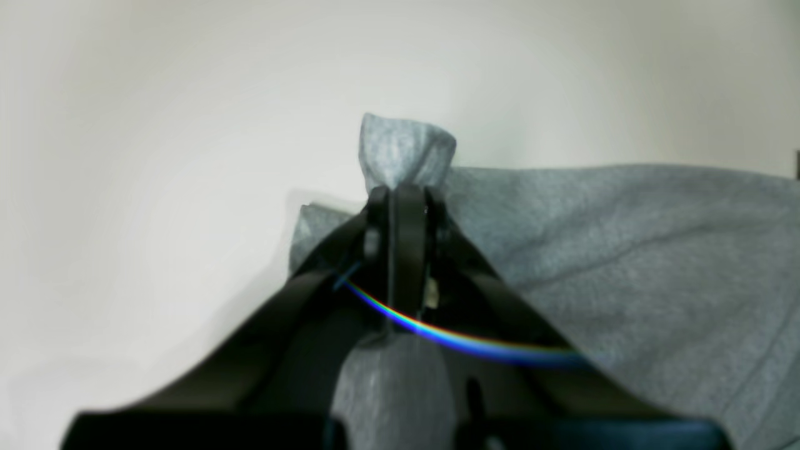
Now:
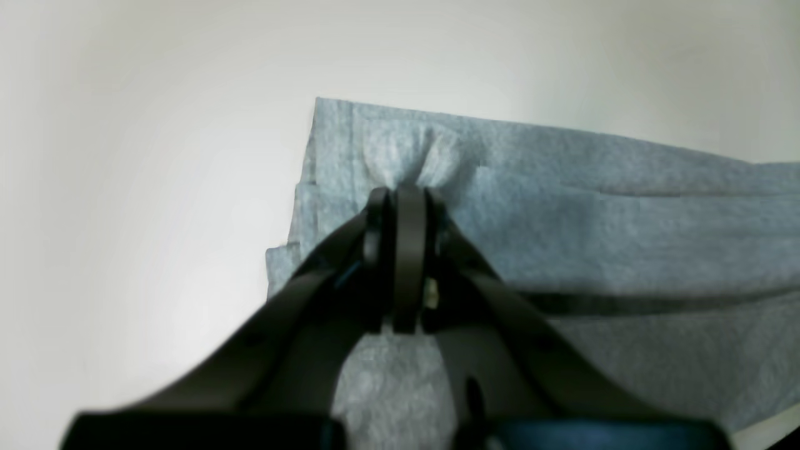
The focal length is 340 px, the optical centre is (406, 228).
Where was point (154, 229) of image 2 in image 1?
out of view
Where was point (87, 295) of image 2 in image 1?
out of view
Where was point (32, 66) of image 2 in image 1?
out of view
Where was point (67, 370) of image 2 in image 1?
out of view
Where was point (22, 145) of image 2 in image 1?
out of view
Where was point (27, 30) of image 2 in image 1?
out of view
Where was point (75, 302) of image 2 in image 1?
out of view
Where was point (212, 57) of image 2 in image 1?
[134, 307]
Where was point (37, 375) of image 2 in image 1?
out of view
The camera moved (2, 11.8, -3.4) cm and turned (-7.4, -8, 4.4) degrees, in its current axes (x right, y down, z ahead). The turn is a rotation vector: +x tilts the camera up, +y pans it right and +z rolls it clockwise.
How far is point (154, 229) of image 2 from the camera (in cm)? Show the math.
In image 1: out of view, so can't triangulate
Depth ≈ 17.9 cm
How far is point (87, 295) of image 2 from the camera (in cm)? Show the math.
In image 1: out of view, so can't triangulate
Depth ≈ 17.4 cm
